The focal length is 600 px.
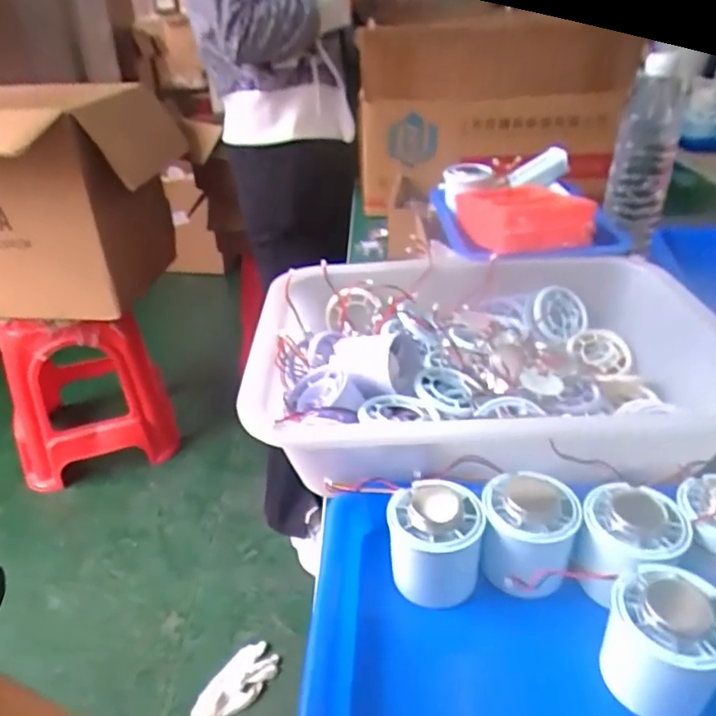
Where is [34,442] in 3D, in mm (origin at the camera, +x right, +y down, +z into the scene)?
(-767, 200, 1415)

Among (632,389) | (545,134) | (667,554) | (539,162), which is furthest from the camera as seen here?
(545,134)

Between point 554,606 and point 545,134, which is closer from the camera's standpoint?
point 554,606

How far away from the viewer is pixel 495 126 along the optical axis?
814 millimetres

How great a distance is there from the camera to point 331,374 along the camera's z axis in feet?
1.44

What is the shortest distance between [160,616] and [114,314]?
60.6 cm

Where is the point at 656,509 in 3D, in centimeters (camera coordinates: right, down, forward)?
(16.6, 8.4, 33.2)

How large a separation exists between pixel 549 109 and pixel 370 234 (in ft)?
0.98

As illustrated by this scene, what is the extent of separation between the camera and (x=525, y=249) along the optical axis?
0.57 m

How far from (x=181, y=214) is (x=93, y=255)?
3.472 feet

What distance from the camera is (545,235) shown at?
1.835 ft

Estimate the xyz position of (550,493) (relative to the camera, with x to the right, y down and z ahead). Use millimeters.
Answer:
(118, 83, 367)

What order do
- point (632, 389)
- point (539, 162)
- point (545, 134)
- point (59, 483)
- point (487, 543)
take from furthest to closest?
point (59, 483) > point (545, 134) > point (539, 162) > point (632, 389) > point (487, 543)

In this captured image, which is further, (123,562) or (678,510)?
(123,562)

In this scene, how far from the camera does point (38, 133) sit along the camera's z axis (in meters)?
1.03

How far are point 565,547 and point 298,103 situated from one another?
0.92 meters

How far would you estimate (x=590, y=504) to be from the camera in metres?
0.35

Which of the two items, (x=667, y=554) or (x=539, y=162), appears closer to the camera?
(x=667, y=554)

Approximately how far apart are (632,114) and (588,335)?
260mm

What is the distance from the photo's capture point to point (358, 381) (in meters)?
0.44

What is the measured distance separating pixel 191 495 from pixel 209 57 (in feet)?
3.03

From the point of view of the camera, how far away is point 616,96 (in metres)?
0.82

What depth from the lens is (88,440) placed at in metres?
1.41
